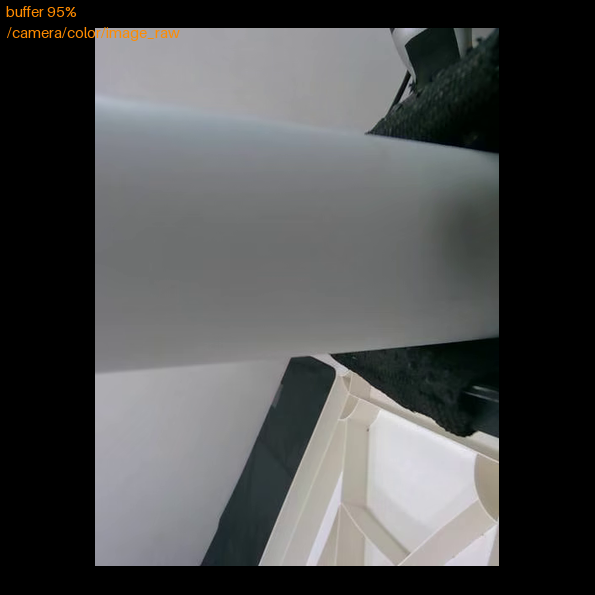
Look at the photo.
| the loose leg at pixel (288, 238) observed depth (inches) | 2.3 |
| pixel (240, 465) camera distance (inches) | 31.9 |
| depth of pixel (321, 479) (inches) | 18.7 |
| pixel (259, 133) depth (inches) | 2.4 |
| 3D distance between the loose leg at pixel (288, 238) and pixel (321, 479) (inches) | 19.6 |
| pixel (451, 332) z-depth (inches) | 2.3 |
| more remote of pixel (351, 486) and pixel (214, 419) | pixel (214, 419) |
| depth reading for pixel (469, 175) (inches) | 2.3 |
